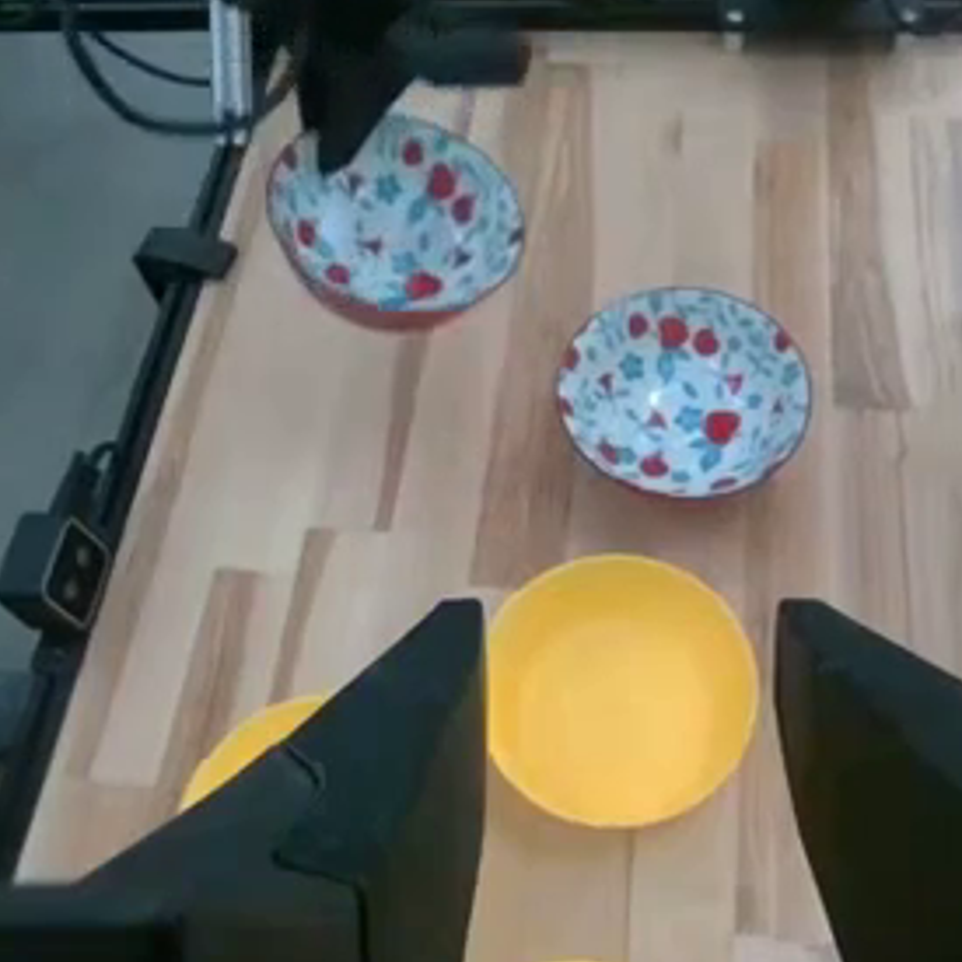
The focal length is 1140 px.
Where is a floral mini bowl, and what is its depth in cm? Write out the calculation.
Position in the image: (397, 229)
Opposite edges: (284, 251), (515, 196)
Apparent span = sqrt((515 - 284)**2 + (251 - 196)**2) = 237 px
Actual span ~ 11.4 cm
Depth = focal length * actual span / apparent span = 1140 * 11.4 / 237 = 54.8 cm
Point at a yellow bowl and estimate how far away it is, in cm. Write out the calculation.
Position in the image: (624, 669)
Opposite edges: (624, 557), (624, 823)
Apparent span = 823 - 557 = 266 px
Actual span ~ 11.5 cm
Depth = focal length * actual span / apparent span = 1140 * 11.5 / 266 = 49.3 cm
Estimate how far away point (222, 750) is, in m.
0.483
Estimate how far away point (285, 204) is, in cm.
53.2
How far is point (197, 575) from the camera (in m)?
0.576
